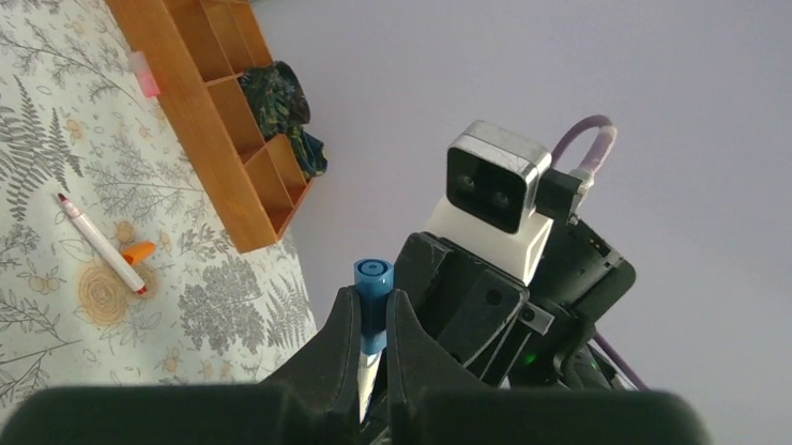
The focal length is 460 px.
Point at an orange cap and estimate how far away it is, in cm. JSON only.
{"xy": [138, 250], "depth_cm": 34.1}
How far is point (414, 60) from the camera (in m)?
0.733
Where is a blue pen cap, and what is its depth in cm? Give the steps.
Location: (371, 269)
Endpoints: (374, 259), (374, 353)
Size in the image = 353 - 259 = 94 px
Actual size ~ 2.8 cm
Distance from the camera = focal length * actual size / size in the image = 460 * 2.8 / 94 = 13.7 cm
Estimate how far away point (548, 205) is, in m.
0.211
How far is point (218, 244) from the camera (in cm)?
47.3
